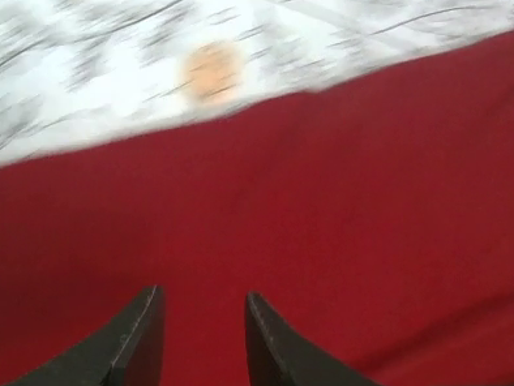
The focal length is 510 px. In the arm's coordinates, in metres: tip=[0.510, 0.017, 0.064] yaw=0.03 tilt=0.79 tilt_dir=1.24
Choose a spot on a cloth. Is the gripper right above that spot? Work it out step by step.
Cloth: pixel (428, 210)
Where the gripper would land: (165, 272)
Error right in the image ≈ 0.121 m
Error up in the image ≈ 0.018 m
Image right, in the arm's axes = (cos(yaw), sin(yaw)) = (cos(0.03), sin(0.03)) = (1.000, 0.030)
Image up, in the arm's axes = (-sin(yaw), cos(yaw)) = (-0.030, 1.000)
Move = error right * image right + error up * image up = 0.121 * (1.000, 0.030) + 0.018 * (-0.030, 1.000) = (0.120, 0.022) m
Target = tip + move = (0.510, 0.017) + (0.120, 0.022) = (0.630, 0.039) m
Length of the move = sqrt(0.120^2 + 0.022^2) = 0.122 m
Lined up (within 0.02 m)? 0.122 >= 0.02, so no
